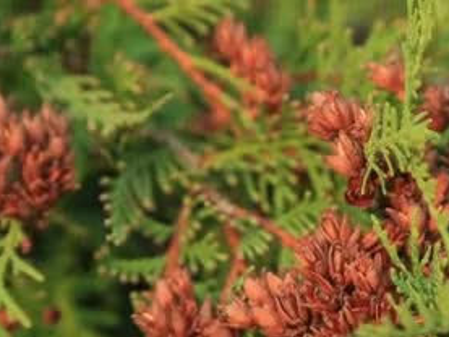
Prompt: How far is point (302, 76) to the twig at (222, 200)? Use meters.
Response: I'd say 0.032m.

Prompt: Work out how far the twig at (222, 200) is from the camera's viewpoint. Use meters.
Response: That's 0.287m.

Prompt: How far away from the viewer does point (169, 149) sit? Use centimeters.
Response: Its depth is about 29.7cm.

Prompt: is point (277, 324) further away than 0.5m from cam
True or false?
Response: false

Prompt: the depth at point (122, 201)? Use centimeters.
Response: Depth: 28.6cm.

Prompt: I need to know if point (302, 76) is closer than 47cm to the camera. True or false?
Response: true

